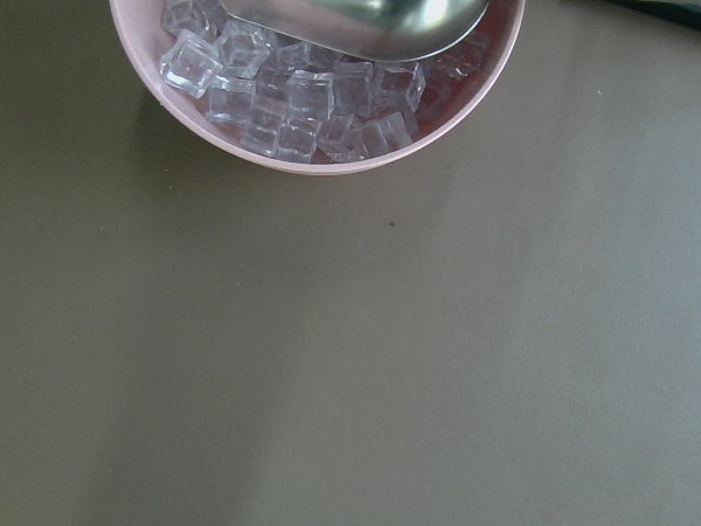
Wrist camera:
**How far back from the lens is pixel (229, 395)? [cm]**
33.2 centimetres

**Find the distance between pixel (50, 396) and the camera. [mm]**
328 millimetres

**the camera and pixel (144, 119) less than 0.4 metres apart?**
Yes

